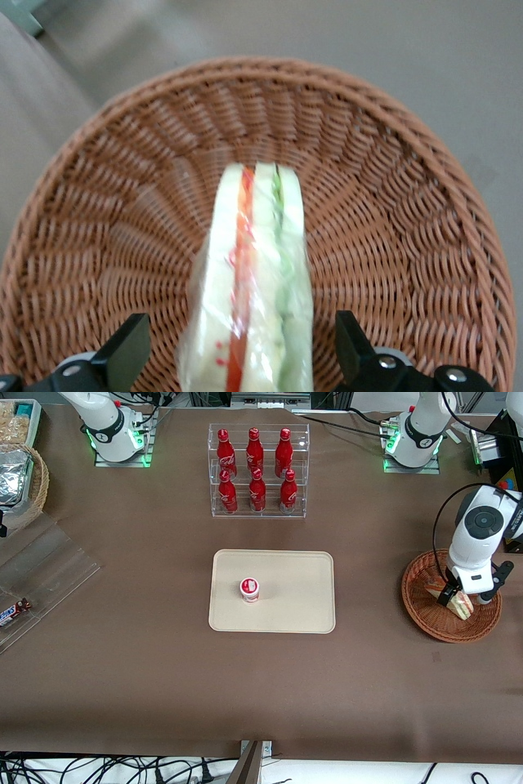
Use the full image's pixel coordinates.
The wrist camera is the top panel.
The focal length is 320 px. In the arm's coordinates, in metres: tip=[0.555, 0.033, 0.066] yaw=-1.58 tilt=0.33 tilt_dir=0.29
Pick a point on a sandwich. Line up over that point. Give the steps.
Sandwich: at (257, 269)
Going straight down, the gripper lands at: (240, 302)
Gap right in the image ≈ 0.012 m
Gap up in the image ≈ 0.017 m
Image right, in the arm's axes = (cos(yaw), sin(yaw)) = (cos(-1.58), sin(-1.58)) = (-0.009, -1.000)
Image up, in the arm's axes = (-sin(yaw), cos(yaw)) = (1.000, -0.009)
Move = gap right · image right + gap up · image up = 0.012 · (-0.009, -1.000) + 0.017 · (1.000, -0.009) = (0.017, -0.012) m
Target = tip + move = (0.555, 0.033) + (0.017, -0.012) = (0.572, 0.021) m
Distance to move = √(0.017² + (-0.012)²) = 0.021 m
Lined up already (within 0.02 m)? 0.021 ≥ 0.02, so no
